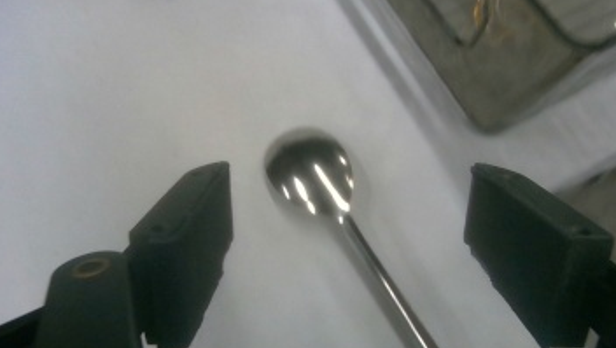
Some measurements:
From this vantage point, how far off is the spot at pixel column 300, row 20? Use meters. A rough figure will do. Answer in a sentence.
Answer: Looking through the camera, the spot at pixel column 300, row 20 is about 0.21 m away.
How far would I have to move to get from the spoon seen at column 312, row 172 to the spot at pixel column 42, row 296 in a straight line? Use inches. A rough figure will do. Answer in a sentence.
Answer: distance from the spoon seen at column 312, row 172 to the spot at pixel column 42, row 296 is roughly 5 in
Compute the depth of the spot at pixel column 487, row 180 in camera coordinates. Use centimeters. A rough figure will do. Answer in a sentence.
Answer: The spot at pixel column 487, row 180 appears at a camera distance of 9 cm.
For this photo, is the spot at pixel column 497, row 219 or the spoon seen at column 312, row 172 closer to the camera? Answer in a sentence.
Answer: Looking at the spot at pixel column 497, row 219 and the spoon seen at column 312, row 172, the camera sits closer to the spot at pixel column 497, row 219.
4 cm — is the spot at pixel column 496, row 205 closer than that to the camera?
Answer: No.
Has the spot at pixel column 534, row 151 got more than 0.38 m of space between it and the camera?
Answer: No.
